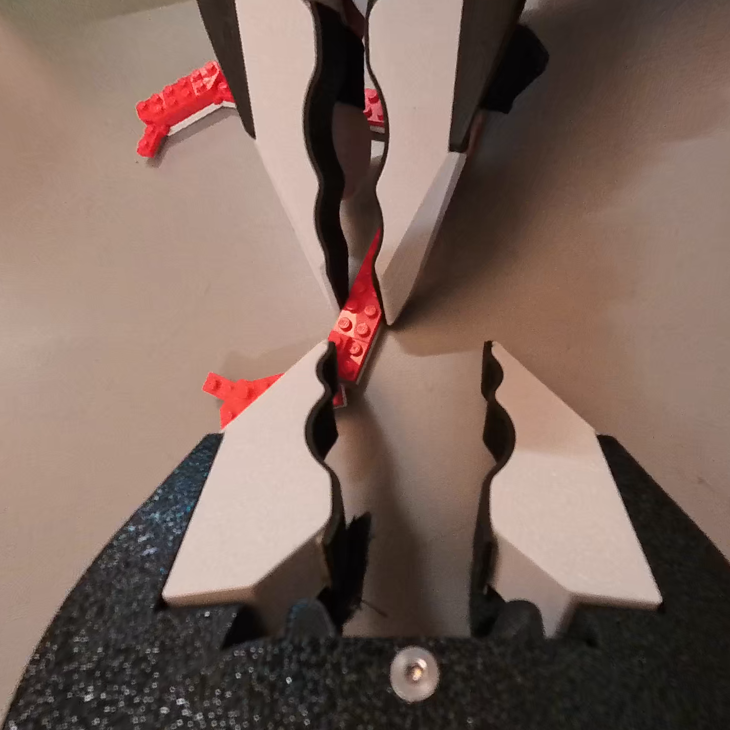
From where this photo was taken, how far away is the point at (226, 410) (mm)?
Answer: 167 mm
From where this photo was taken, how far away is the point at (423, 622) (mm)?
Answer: 130 mm
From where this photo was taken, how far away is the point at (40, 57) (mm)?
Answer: 290 mm
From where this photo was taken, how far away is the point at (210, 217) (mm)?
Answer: 211 mm
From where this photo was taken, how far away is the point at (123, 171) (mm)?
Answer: 238 mm
